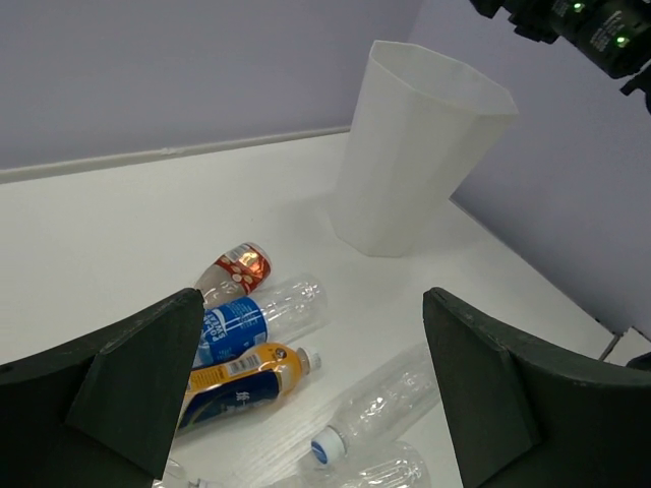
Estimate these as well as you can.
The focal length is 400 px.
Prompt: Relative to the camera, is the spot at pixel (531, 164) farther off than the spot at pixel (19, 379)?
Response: Yep

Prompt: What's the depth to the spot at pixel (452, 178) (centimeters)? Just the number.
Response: 54.5

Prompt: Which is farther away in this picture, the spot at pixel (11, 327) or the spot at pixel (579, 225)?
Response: spot at pixel (579, 225)

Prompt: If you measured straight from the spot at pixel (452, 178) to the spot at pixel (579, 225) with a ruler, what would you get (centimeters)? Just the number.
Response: 37.4

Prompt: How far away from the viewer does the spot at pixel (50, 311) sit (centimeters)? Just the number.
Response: 44.3

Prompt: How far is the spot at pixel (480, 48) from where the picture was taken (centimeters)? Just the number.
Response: 79.8

